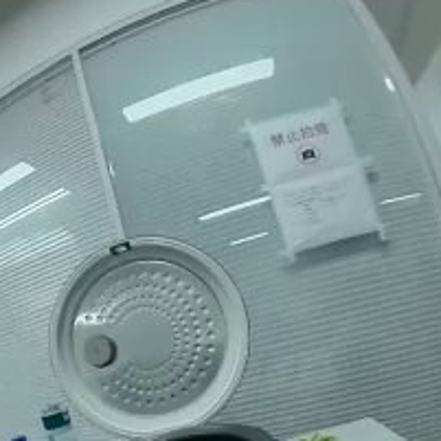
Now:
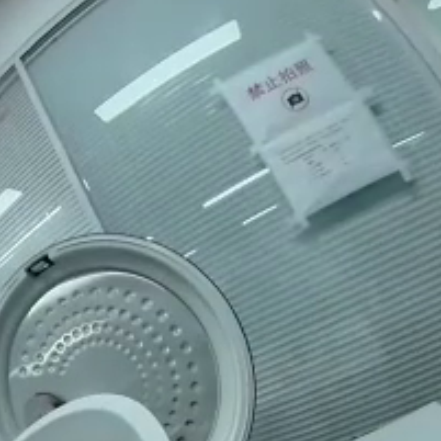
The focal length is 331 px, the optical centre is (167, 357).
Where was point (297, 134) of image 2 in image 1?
[303, 184]
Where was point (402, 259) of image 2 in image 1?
[365, 303]
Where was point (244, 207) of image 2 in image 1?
[237, 228]
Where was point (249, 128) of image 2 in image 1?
[264, 169]
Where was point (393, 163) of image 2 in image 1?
[375, 224]
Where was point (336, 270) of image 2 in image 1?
[310, 301]
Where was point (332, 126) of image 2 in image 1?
[333, 183]
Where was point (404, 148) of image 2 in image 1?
[387, 212]
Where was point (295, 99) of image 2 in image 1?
[308, 154]
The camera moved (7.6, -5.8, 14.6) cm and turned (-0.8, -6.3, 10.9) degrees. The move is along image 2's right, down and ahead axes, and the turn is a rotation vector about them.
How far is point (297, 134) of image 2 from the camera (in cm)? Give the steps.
Match in image 1: (303, 184)
Lens distortion: too large to triangulate
Depth by eye ~ 75.9 cm
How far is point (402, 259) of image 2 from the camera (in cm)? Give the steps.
Match in image 1: (365, 303)
Lens distortion: too large to triangulate
Depth by eye ~ 74.8 cm
